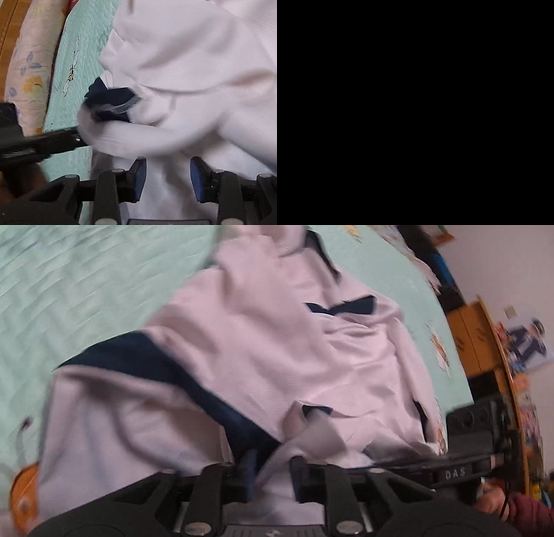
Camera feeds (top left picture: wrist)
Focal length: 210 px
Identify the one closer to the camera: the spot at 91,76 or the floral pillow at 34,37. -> the spot at 91,76
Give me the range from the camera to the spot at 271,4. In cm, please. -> ~11.0 cm
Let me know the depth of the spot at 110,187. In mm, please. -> ~81 mm
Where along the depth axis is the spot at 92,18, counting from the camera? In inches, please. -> ~22.0 in
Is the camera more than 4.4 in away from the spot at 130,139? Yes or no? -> yes
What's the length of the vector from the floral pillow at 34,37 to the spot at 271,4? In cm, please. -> ~99.2 cm
